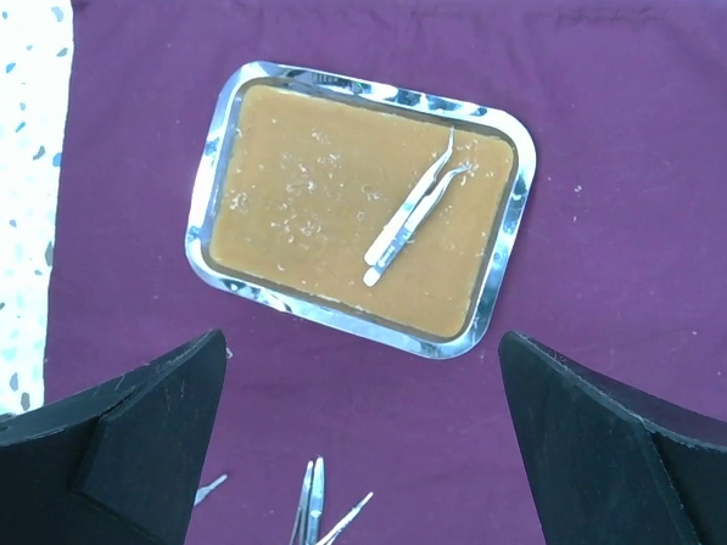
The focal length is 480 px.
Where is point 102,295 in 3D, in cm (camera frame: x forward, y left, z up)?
(44.8, 24.5, -2.1)

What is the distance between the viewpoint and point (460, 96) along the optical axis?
364 millimetres

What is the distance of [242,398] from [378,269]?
0.166 m

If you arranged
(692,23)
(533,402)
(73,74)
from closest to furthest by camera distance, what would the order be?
(533,402), (692,23), (73,74)

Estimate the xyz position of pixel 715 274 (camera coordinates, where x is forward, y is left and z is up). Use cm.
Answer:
(32.7, -24.4, -0.1)

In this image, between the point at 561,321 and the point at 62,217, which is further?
the point at 62,217

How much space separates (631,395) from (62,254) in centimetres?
50.1

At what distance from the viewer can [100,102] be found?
0.443 meters

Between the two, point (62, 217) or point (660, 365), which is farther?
point (62, 217)

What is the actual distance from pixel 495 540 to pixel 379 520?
9.4 cm

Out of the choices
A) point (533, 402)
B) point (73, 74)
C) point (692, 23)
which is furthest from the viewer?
point (73, 74)

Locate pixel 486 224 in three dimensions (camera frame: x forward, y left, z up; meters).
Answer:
(0.361, -0.093, 0.036)

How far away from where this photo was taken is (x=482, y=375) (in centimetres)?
36.7

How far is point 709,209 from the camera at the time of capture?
327mm

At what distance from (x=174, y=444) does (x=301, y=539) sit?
0.353 meters

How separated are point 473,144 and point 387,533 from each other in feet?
1.054

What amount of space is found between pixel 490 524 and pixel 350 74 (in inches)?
14.72

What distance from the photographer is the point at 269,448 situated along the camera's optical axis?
41.3 cm

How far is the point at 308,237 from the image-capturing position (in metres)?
0.396

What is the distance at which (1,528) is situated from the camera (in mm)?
60

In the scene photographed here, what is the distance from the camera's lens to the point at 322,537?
0.405 meters

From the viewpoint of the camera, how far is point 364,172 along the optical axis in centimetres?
38.3

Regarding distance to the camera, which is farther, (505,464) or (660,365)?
(505,464)
